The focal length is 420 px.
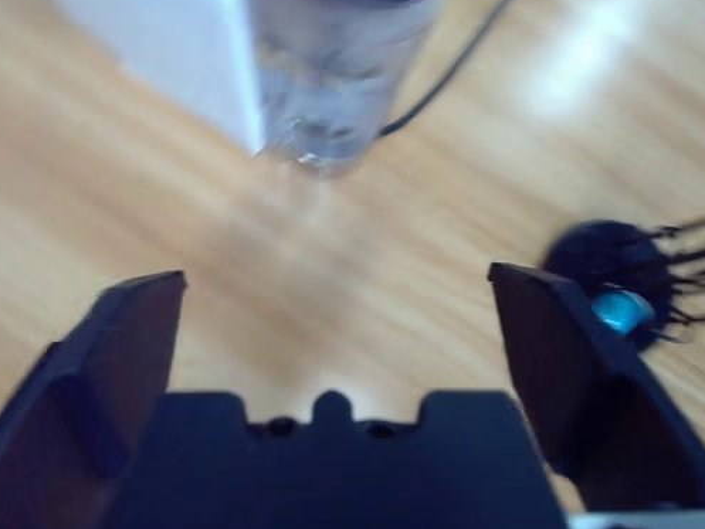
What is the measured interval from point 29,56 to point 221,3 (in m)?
0.234

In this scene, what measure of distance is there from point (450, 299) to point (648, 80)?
26.2 centimetres

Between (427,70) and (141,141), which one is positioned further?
(427,70)

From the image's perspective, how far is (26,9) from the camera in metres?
0.318

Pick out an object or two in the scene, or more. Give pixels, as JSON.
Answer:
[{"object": "clear water tank", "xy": [341, 61]}, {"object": "black cable", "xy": [475, 40]}]

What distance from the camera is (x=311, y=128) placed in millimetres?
267

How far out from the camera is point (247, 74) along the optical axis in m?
0.227

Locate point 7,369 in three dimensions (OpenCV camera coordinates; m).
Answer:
(-0.235, 0.071, 0.270)

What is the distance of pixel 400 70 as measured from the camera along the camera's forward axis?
0.743 feet

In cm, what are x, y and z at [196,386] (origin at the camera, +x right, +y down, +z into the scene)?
(-10.9, 8.6, 28.5)

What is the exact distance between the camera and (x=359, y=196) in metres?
0.327

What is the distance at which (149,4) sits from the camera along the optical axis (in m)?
0.218

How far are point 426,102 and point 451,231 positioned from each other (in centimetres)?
10.5

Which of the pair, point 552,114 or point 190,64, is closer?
point 190,64

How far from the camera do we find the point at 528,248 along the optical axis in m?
0.337

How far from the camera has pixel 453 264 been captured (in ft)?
1.072

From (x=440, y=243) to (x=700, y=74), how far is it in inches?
11.25
